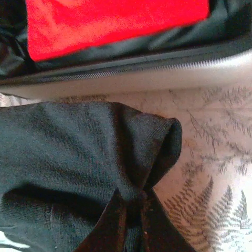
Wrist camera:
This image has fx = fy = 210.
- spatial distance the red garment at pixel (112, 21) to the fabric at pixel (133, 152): 19.0 centimeters.
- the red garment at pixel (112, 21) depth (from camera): 23.5 centimeters.
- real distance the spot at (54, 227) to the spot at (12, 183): 5.0 centimeters.
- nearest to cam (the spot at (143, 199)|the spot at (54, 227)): The spot at (143, 199).
